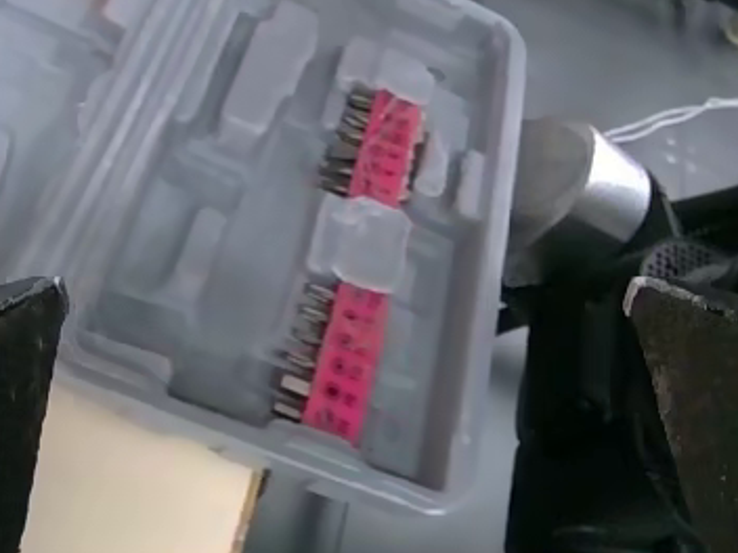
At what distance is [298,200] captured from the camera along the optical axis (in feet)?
0.858

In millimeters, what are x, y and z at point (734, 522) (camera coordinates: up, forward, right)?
(-25, 87, 36)

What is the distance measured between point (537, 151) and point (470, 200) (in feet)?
0.503

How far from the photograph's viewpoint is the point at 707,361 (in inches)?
3.67

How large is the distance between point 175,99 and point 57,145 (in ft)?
0.123

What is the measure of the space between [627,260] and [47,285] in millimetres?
307

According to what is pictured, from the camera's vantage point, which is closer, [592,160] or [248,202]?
[248,202]

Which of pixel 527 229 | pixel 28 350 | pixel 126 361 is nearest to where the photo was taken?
pixel 28 350

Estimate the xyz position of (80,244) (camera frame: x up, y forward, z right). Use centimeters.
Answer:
(0.9, 21.1, -7.6)

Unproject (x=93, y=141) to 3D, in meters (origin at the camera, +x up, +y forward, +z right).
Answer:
(0.038, 0.225, -0.078)

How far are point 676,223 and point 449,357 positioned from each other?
0.741 ft

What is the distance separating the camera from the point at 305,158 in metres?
0.269

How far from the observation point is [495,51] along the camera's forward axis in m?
0.329

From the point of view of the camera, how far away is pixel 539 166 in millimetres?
421

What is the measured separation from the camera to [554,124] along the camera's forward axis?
16.85 inches

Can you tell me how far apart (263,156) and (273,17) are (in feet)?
0.182

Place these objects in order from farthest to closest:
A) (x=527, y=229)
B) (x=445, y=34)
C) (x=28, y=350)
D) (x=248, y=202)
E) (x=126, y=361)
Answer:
1. (x=527, y=229)
2. (x=445, y=34)
3. (x=248, y=202)
4. (x=126, y=361)
5. (x=28, y=350)

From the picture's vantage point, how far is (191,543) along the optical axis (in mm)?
205

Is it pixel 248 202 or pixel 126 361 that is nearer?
pixel 126 361

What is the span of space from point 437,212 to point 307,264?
5.6 cm

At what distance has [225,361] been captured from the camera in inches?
9.00

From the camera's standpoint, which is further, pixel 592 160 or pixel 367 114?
pixel 592 160

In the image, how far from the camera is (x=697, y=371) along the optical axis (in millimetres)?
95
